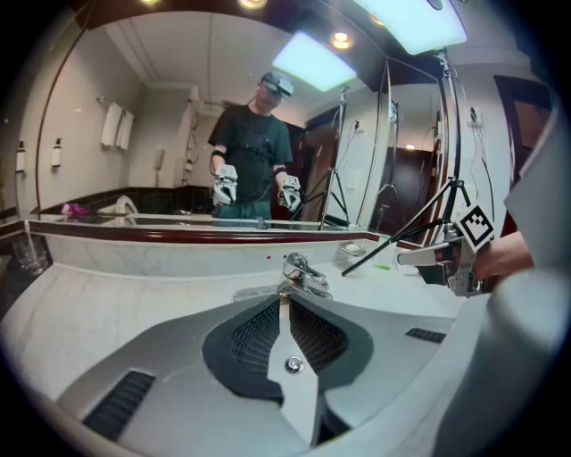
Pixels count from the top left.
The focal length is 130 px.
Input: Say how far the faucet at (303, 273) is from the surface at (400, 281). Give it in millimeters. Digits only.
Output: 481
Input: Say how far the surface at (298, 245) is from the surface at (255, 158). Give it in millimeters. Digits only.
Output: 652
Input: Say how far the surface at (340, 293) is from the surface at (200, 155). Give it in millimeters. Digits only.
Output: 2214
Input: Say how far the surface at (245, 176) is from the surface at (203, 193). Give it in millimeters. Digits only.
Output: 1427
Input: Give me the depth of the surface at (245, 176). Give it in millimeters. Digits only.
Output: 790
